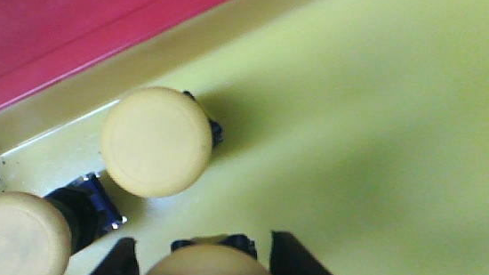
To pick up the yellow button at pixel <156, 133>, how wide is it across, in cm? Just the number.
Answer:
3.8
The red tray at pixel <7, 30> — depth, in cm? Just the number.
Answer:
23.0
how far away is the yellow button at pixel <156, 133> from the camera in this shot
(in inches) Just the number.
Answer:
5.9
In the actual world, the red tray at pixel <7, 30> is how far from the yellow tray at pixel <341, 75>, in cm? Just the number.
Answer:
17.3
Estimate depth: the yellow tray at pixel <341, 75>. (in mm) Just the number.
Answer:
221
